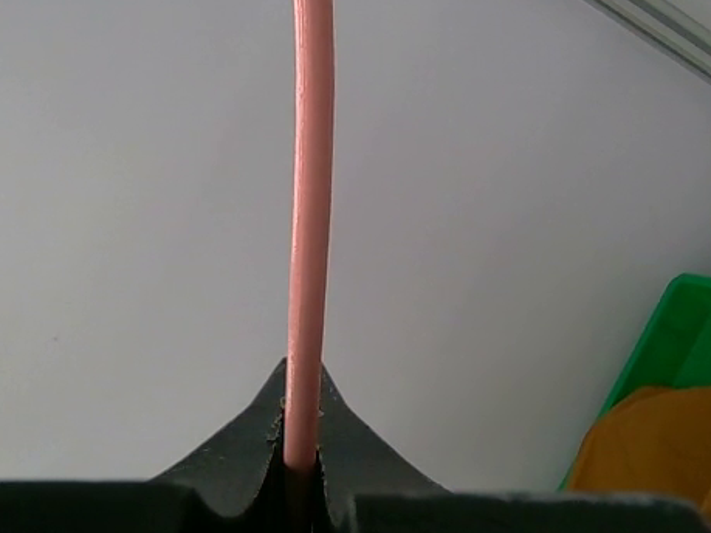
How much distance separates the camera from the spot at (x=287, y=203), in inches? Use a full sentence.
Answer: In camera coordinates, the spot at (x=287, y=203) has a depth of 24.4 inches.
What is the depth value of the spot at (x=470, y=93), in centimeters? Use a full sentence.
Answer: The range from the camera to the spot at (x=470, y=93) is 64.6 centimeters.
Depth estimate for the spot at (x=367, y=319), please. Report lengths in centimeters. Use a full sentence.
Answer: The distance between the lens and the spot at (x=367, y=319) is 65.9 centimeters.
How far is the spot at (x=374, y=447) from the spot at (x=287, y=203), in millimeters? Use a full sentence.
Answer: The segment joining the spot at (x=374, y=447) and the spot at (x=287, y=203) has a length of 540 millimeters.
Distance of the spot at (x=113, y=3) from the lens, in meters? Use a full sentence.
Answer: In camera coordinates, the spot at (x=113, y=3) has a depth of 0.555 meters.
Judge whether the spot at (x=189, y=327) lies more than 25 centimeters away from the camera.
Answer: Yep.
